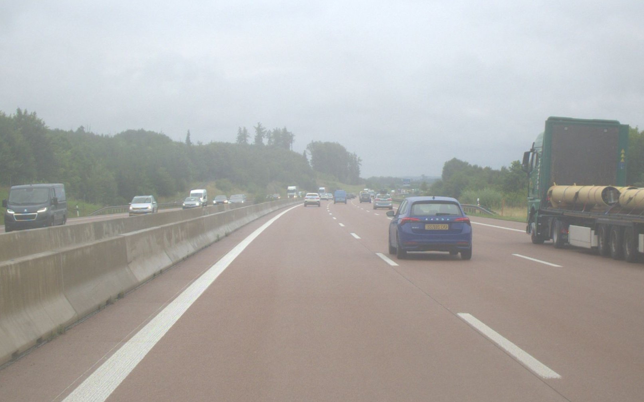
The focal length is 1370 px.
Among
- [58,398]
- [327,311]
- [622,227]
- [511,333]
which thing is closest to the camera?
[58,398]

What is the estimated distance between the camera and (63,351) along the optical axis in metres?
13.0

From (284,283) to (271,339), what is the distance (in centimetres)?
881

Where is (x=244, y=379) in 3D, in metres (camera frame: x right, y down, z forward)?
(-0.64, 1.46, 11.22)

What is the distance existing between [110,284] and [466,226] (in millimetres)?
12966

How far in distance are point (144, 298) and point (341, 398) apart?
31.4 ft

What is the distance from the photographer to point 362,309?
18132 millimetres

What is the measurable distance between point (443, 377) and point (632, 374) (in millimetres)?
1679

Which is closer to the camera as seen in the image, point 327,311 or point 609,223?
point 327,311

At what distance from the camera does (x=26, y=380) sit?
11040 millimetres

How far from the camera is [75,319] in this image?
578 inches

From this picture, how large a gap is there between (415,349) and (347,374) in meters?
2.05

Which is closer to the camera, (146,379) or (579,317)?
(146,379)

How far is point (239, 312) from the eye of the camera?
1734 centimetres

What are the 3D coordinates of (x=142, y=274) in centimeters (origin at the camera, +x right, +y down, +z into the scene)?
(-280, 113, 2133)

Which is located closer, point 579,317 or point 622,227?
point 579,317

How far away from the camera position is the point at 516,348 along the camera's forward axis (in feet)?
45.0

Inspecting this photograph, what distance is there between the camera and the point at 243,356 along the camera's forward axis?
12.8 meters

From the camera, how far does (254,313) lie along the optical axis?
56.6 ft

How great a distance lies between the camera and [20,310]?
1274cm

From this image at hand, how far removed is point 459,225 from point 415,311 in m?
12.3

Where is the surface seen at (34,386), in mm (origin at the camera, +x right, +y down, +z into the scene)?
(-2241, 1441, 10649)

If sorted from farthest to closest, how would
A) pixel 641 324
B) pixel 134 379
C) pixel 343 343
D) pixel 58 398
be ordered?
pixel 641 324, pixel 343 343, pixel 134 379, pixel 58 398
